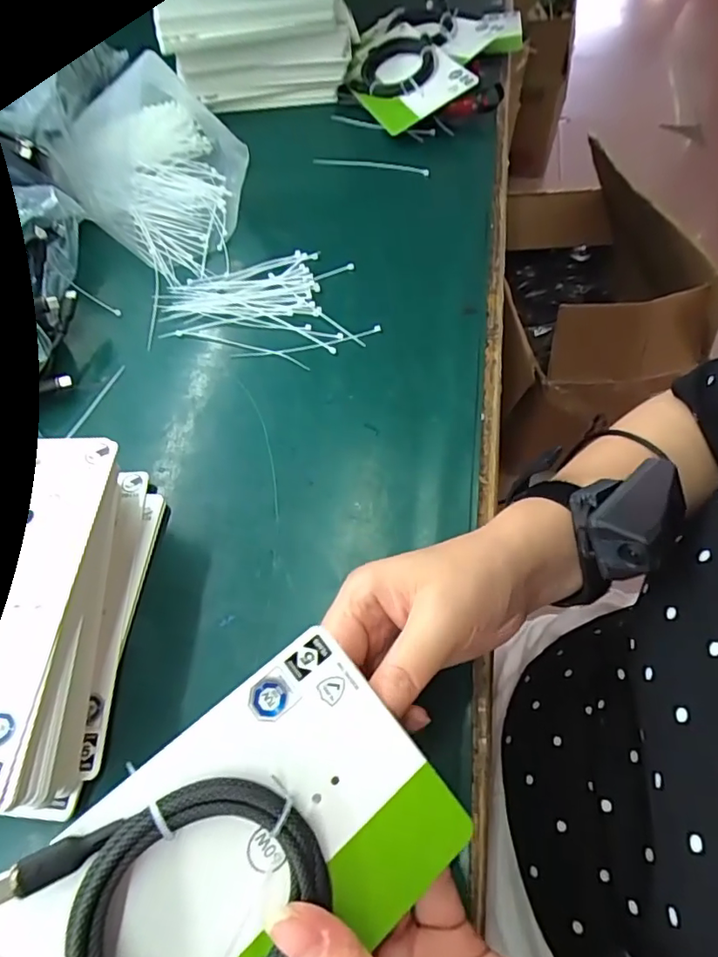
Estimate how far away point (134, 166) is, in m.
0.450
